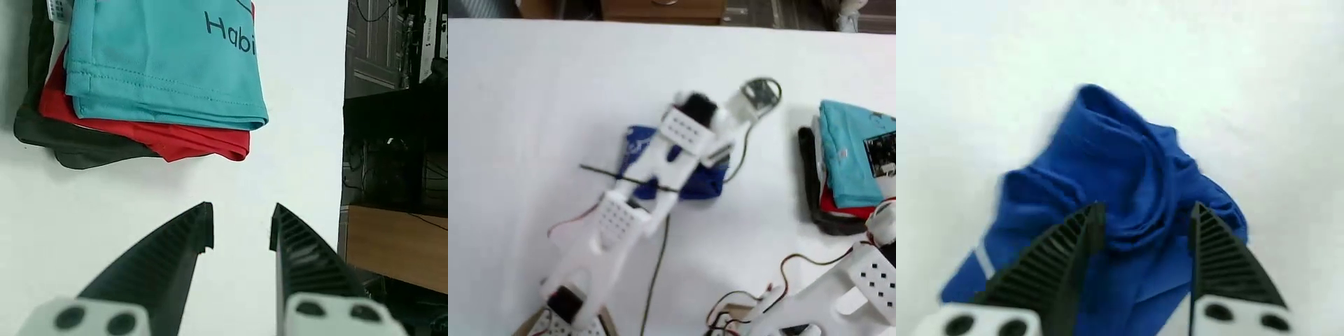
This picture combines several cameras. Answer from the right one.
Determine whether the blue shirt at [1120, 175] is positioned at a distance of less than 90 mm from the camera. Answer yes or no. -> no
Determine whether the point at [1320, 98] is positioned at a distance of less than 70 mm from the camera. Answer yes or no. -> no
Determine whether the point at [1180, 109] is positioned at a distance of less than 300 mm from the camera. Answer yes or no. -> yes
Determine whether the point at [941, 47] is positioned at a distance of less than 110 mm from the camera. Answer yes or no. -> no
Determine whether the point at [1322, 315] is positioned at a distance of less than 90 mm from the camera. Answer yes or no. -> no
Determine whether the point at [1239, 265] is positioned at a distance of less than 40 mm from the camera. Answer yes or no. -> no
